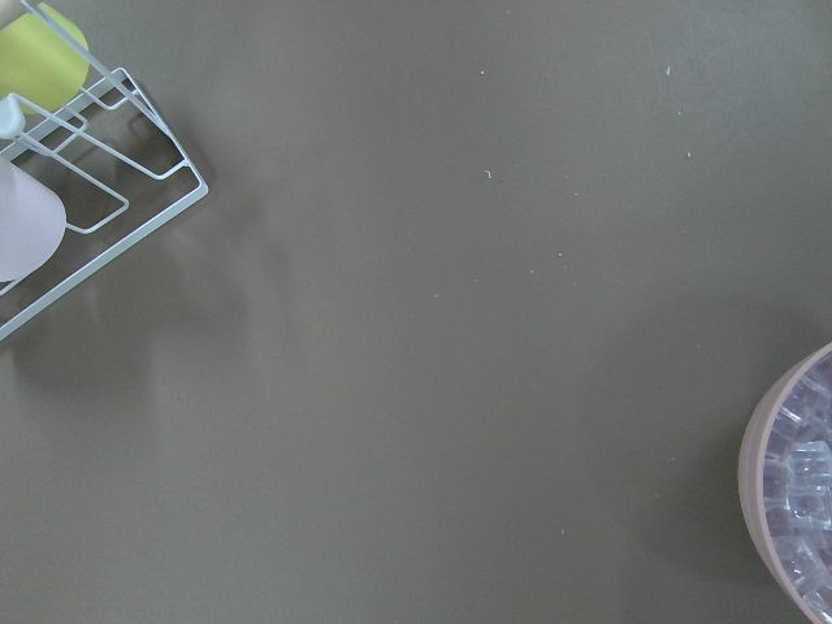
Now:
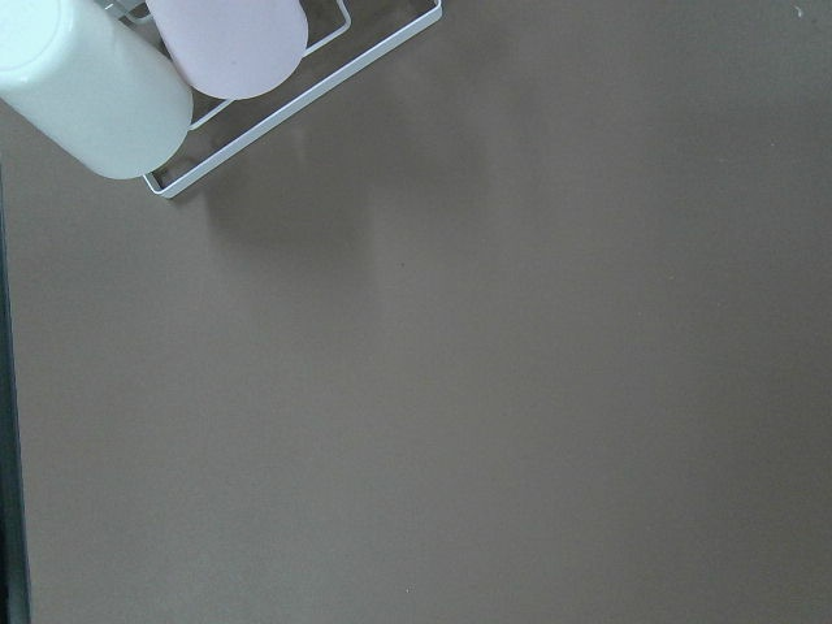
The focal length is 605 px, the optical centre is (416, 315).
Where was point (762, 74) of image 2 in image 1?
[465, 225]
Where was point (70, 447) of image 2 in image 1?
out of view
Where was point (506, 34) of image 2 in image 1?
[261, 203]
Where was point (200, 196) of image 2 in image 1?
[9, 350]
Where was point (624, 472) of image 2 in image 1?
[373, 572]
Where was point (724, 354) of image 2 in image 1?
[451, 459]
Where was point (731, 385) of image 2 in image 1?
[458, 486]
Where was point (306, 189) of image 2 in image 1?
[97, 338]
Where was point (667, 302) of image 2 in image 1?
[401, 417]
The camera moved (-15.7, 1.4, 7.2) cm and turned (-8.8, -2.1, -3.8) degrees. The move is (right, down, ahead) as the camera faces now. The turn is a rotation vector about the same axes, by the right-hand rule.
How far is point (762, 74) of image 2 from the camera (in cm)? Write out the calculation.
In image 1: (465, 225)
Lens distortion: small
Without the rotation = (465, 225) rotated by (8.8, 2.1, 3.8) degrees = (499, 131)
Shift in x = 499 - 762 = -263 px
Pixels from centre = 499 - 416 = 83 px
Depth = (focal length × move right - pixels from centre × move ahead) / shift = (605 × (-15.7) - 83 × 7.2) / (-263) = (-9498.5 - 597.6) / (-263) = -10096.1 / (-263) = 38.4 cm
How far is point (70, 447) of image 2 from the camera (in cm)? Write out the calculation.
In image 1: out of view, so can't triangulate
Depth ≈ 42.1 cm
